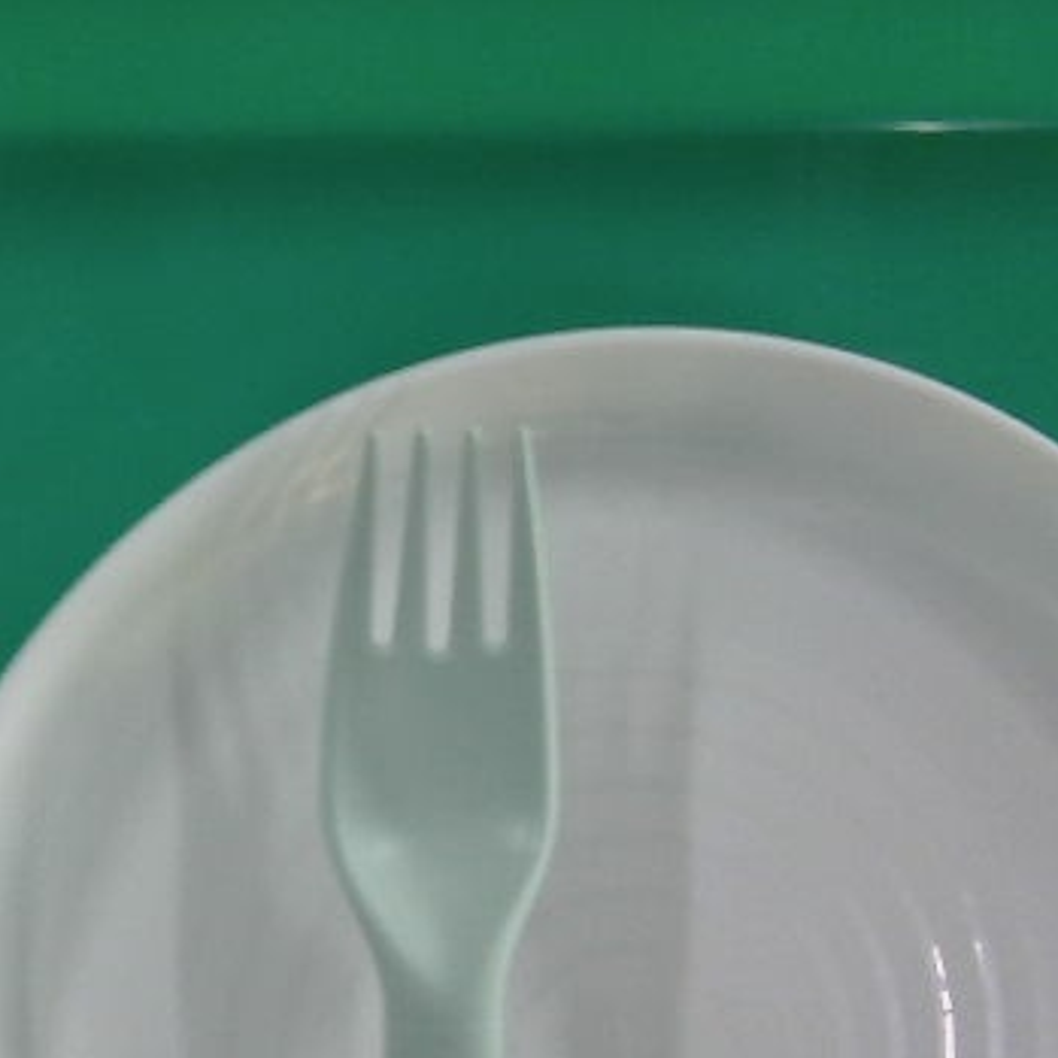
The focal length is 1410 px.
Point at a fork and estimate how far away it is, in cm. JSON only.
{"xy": [441, 744], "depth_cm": 16.5}
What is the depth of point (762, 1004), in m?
0.18
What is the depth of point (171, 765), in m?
0.17
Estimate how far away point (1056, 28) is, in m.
0.17
